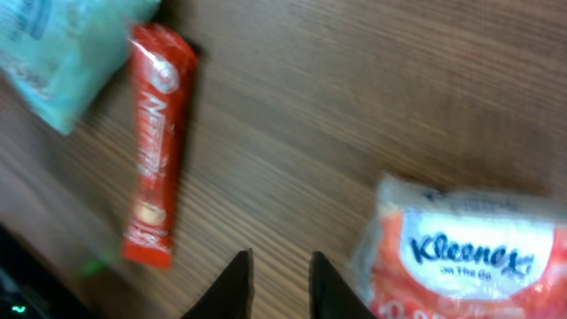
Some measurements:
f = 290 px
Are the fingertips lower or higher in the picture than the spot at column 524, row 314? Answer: higher
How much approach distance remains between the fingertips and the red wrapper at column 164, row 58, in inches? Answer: 2.7 in
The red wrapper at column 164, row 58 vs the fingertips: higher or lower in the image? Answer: higher
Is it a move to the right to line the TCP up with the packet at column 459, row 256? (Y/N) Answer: Y
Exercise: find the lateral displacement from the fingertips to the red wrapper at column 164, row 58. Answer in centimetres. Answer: 5.5 cm to the left
